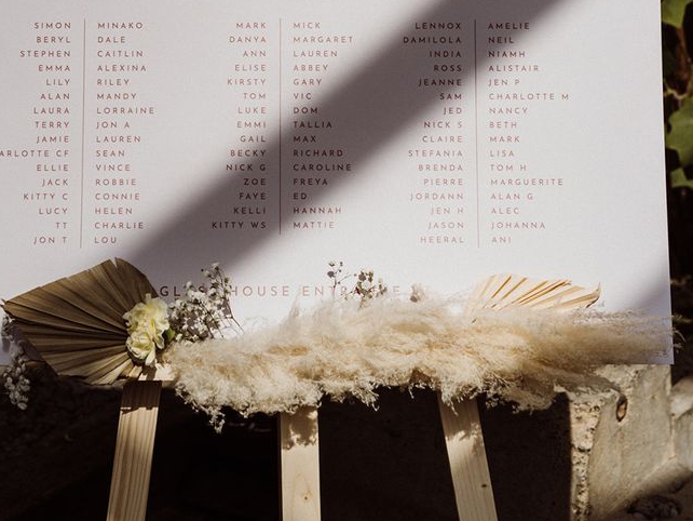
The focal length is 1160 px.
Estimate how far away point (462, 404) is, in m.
1.234
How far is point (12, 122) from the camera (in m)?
1.284
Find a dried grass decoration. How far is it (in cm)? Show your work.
Pixel: (342, 341)
Edges: (13, 324), (666, 346)
Size in pixels = sqrt((666 - 13)^2 + (346 - 324)^2) = 653 px
Physical size ≈ 67.7 cm
Distance = focal length * physical size / size in pixels = 1160 * 67.7 / 653 = 120.3 cm
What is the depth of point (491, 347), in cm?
120.4
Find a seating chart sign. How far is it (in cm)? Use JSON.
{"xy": [270, 63], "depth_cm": 129.1}
